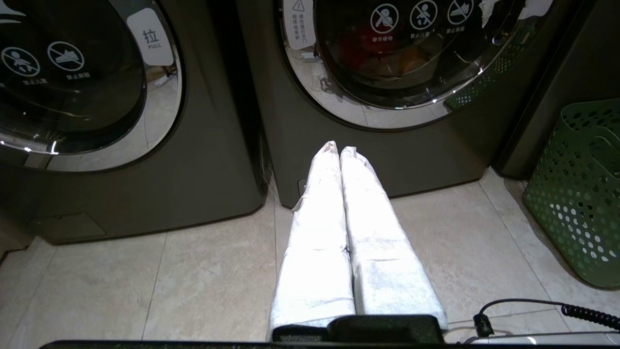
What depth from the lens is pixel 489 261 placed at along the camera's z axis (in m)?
0.86

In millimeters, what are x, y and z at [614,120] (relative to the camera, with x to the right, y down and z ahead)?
(789, -139, 833)

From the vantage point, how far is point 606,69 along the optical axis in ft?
2.45

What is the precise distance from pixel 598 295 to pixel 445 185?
0.45 meters

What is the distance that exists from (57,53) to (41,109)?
146mm

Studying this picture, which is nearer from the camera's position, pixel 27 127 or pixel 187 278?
pixel 27 127

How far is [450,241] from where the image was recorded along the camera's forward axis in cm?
91.0

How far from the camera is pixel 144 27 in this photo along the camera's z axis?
0.57 m

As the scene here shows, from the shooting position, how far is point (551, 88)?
2.636 ft

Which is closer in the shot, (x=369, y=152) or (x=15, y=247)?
(x=369, y=152)

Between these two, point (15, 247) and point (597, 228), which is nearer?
point (597, 228)

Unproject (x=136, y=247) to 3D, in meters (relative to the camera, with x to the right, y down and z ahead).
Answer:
(-0.548, 0.228, 0.997)

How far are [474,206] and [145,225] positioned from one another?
1.01 metres

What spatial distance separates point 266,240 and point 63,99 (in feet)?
1.98

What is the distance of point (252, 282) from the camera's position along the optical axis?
0.88 meters

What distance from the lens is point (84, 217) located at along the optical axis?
909mm

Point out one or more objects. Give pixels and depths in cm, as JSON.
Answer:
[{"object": "floor tiles", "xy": [193, 272], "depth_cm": 92.0}]

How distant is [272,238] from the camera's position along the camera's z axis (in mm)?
972
